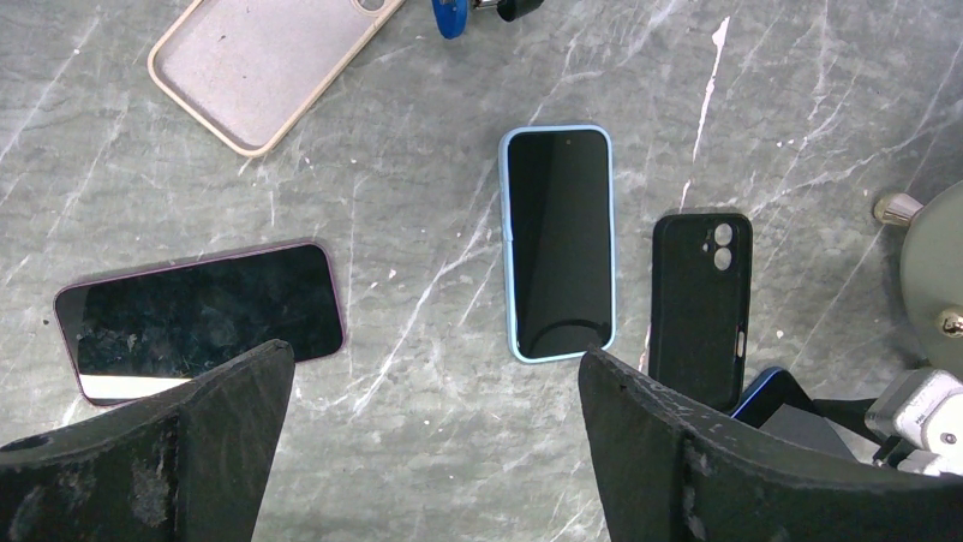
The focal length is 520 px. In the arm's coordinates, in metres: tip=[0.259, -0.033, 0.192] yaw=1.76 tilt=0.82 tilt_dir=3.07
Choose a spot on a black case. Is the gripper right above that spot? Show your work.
Black case: pixel (698, 293)
Where the gripper would land: (370, 290)
Offset right in the image ≈ 0.237 m
Offset up in the image ≈ -0.007 m
Image right, in the arm's axes = (cos(yaw), sin(yaw)) = (cos(1.76), sin(1.76)) = (-0.188, 0.982)
Image up, in the arm's axes = (-sin(yaw), cos(yaw)) = (-0.982, -0.188)
Move = offset right * image right + offset up * image up = 0.237 * (-0.188, 0.982) + (-0.007) * (-0.982, -0.188) = (-0.038, 0.234) m
Goal = tip + move = (0.259, -0.033) + (-0.038, 0.234) = (0.221, 0.201) m
Distance to move = sqrt((-0.038)^2 + 0.234^2) = 0.237 m
Lined up (within 0.02 m)? 0.237 >= 0.02, so no
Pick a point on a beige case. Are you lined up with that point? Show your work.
Beige case: pixel (249, 57)
Where the gripper would land: (370, 290)
Offset right in the image ≈ -0.067 m
Offset up in the image ≈ 0.132 m
Image right, in the arm's axes = (cos(yaw), sin(yaw)) = (cos(1.76), sin(1.76)) = (-0.188, 0.982)
Image up, in the arm's axes = (-sin(yaw), cos(yaw)) = (-0.982, -0.188)
Move = offset right * image right + offset up * image up = -0.067 * (-0.188, 0.982) + 0.132 * (-0.982, -0.188) = (-0.117, -0.091) m
Goal = tip + move = (0.259, -0.033) + (-0.117, -0.091) = (0.142, -0.124) m
Distance to move = sqrt((-0.117)^2 + (-0.091)^2) = 0.148 m
Lined up (within 0.02 m)? 0.148 >= 0.02, so no
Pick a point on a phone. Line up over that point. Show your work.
Phone: pixel (552, 156)
Where the gripper would land: (370, 290)
Offset right in the image ≈ 0.114 m
Offset up in the image ≈ 0.084 m
Image right, in the arm's axes = (cos(yaw), sin(yaw)) = (cos(1.76), sin(1.76)) = (-0.188, 0.982)
Image up, in the arm's axes = (-sin(yaw), cos(yaw)) = (-0.982, -0.188)
Move = offset right * image right + offset up * image up = 0.114 * (-0.188, 0.982) + 0.084 * (-0.982, -0.188) = (-0.104, 0.096) m
Goal = tip + move = (0.259, -0.033) + (-0.104, 0.096) = (0.155, 0.063) m
Distance to move = sqrt((-0.104)^2 + 0.096^2) = 0.142 m
Lined up to begin with (within 0.02 m)? 0.142 >= 0.02, so no
